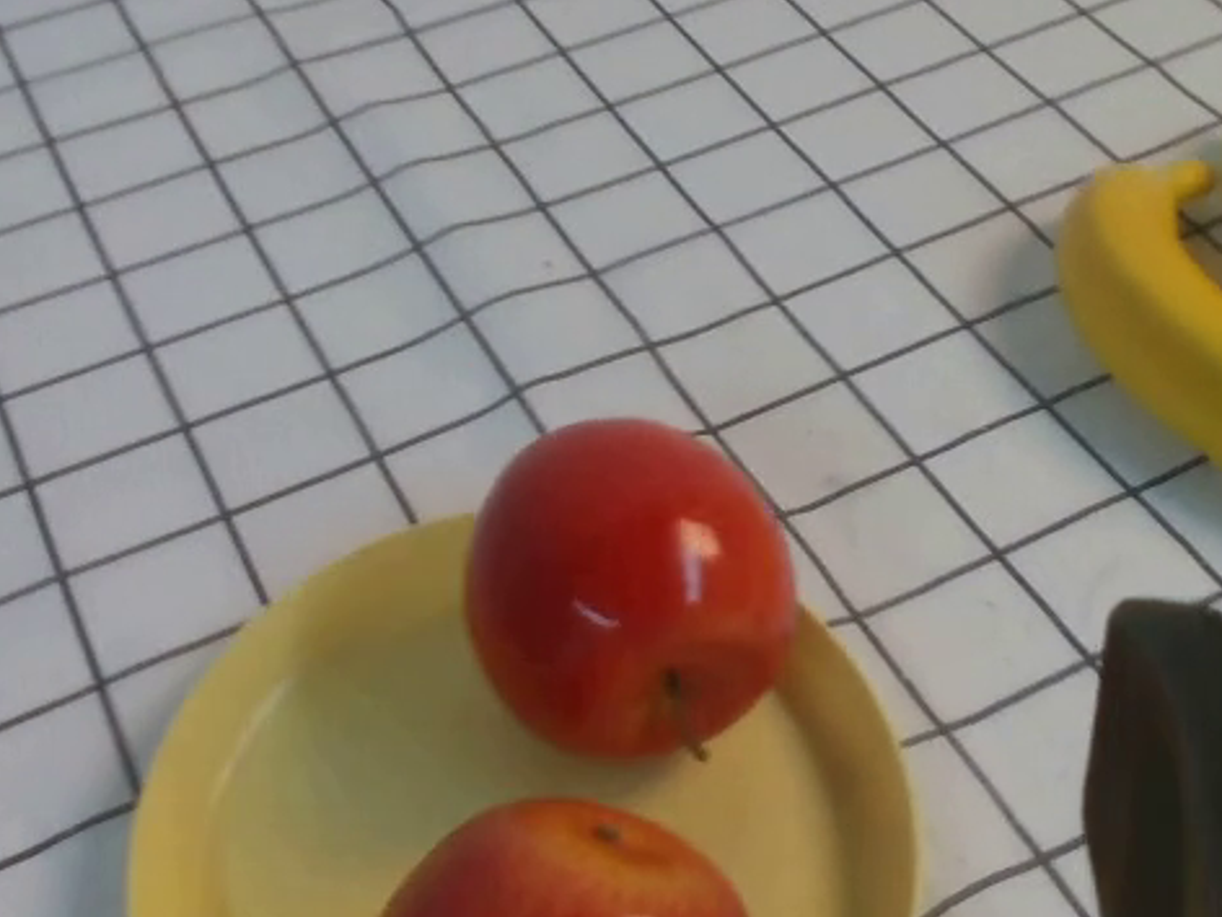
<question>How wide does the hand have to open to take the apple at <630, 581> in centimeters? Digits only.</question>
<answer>7.4</answer>
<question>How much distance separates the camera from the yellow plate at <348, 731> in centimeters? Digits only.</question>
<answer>38.9</answer>
